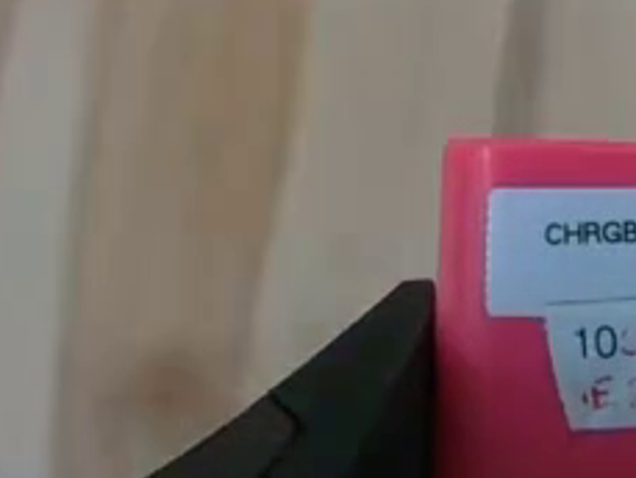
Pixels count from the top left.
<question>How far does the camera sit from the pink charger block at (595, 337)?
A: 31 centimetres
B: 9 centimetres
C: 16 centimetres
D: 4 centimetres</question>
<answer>B</answer>
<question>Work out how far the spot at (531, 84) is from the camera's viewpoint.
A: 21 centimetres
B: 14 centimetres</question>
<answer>A</answer>
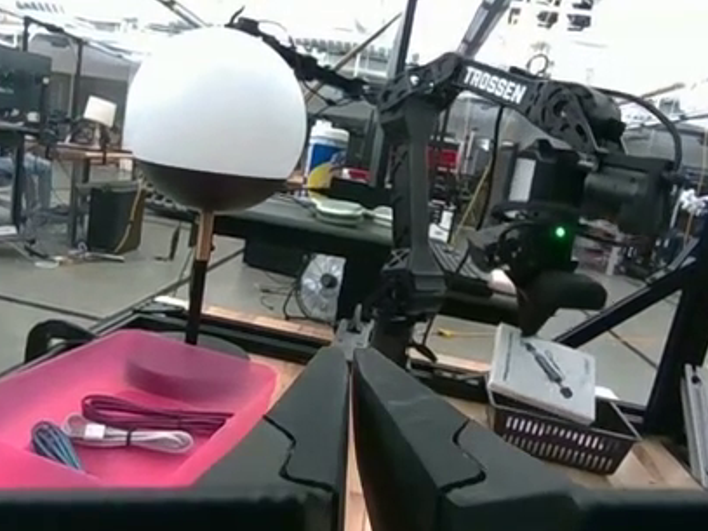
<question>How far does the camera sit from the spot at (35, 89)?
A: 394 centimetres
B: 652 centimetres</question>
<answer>A</answer>
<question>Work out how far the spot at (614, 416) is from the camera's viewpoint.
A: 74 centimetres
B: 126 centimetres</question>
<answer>A</answer>
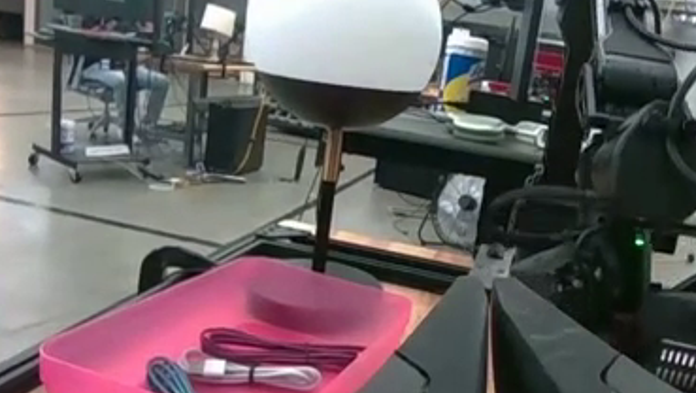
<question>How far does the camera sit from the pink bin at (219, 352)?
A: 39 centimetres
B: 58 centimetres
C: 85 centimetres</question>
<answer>B</answer>
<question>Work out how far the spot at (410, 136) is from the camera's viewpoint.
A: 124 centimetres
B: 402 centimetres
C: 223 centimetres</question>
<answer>A</answer>
